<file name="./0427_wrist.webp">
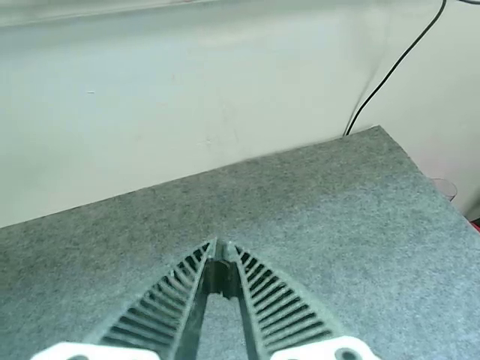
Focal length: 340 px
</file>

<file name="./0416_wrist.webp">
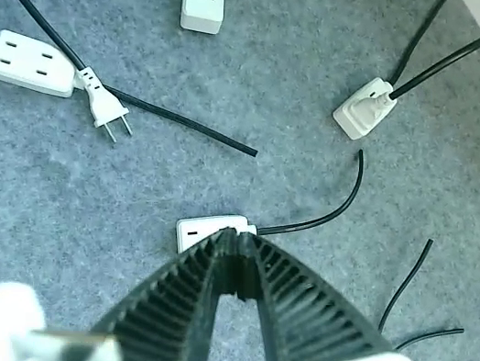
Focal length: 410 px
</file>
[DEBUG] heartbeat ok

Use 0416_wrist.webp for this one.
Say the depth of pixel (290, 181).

350 mm

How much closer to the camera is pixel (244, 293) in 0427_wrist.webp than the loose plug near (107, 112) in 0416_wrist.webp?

204 mm

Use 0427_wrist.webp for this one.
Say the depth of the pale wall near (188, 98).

361 mm

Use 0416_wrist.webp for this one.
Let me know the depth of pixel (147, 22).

337 mm

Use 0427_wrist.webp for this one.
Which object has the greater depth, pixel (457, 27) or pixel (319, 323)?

pixel (457, 27)

